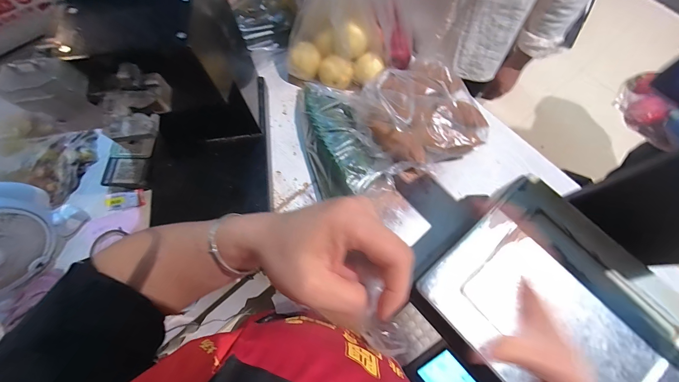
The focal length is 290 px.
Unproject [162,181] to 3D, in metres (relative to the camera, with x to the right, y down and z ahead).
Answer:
(-0.398, -0.022, 0.660)

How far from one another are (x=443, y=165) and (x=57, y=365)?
0.682 m

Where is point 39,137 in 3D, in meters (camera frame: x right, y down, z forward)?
(-0.671, -0.119, 0.659)

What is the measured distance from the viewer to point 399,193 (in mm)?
665

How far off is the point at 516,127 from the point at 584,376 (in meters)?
1.498

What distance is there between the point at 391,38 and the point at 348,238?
61.5 cm

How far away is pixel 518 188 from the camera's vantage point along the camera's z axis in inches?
20.00

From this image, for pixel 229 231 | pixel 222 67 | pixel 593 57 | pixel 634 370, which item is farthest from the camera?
pixel 593 57

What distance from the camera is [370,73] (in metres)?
0.690

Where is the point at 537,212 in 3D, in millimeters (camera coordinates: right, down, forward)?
(327, 36, 487)

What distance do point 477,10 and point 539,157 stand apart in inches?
13.72

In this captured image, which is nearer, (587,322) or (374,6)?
(587,322)

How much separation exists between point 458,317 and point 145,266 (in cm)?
40.9

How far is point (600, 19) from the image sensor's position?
1443 millimetres

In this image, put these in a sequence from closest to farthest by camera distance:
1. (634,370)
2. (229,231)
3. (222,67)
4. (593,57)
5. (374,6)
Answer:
(229,231) < (634,370) < (374,6) < (222,67) < (593,57)

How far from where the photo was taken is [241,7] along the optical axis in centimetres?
66.9

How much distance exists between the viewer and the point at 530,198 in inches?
19.36

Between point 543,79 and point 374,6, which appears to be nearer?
point 374,6

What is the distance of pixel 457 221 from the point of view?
637 millimetres

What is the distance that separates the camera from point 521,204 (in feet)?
1.615

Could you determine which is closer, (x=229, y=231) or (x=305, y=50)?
(x=229, y=231)

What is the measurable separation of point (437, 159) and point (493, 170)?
0.472 ft

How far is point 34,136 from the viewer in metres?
0.661
